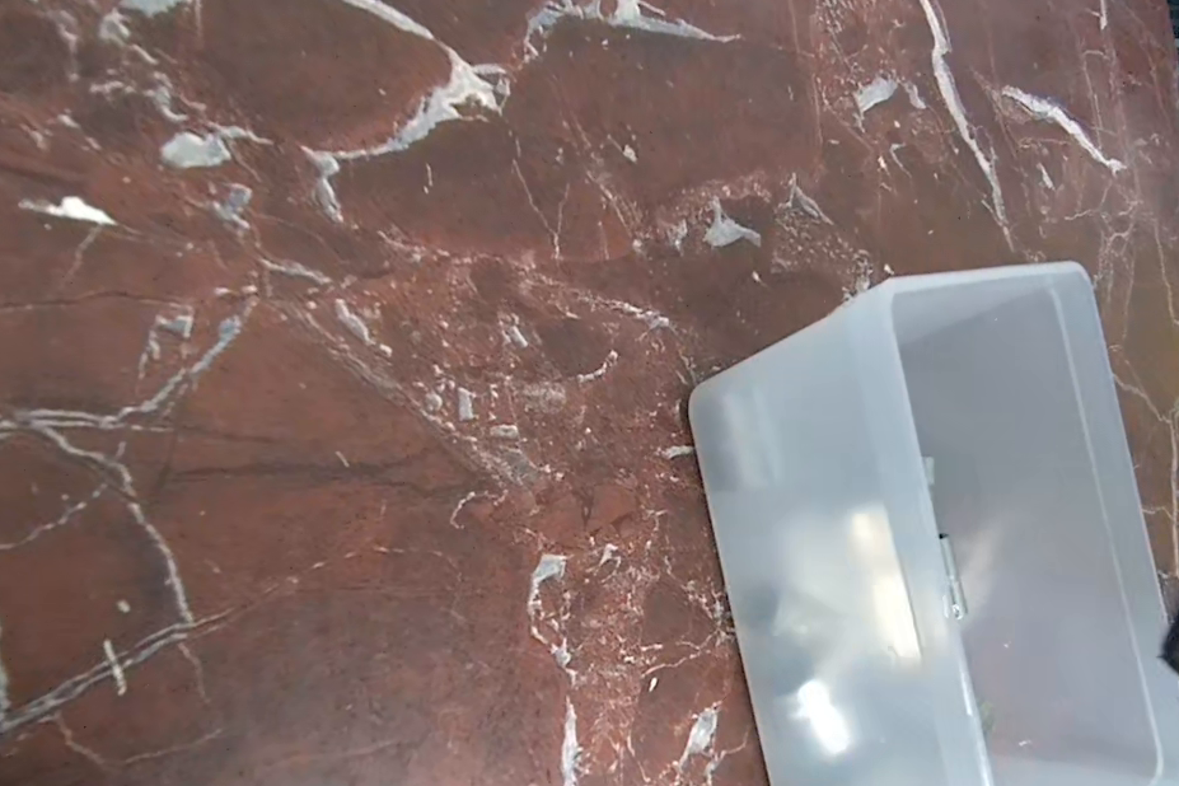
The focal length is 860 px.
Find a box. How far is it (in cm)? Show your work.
Pixel: (1027, 567)
Edges: (745, 676), (1158, 582)
Apparent span = sqrt((1158 - 745)^2 + (676 - 582)^2) = 424 px
Physical span: about 12.5 cm
Distance = focal length * physical span / apparent span = 860 * 12.5 / 424 = 25.4 cm
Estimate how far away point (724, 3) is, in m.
0.283
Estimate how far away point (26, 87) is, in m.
0.158
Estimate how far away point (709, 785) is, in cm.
23.2
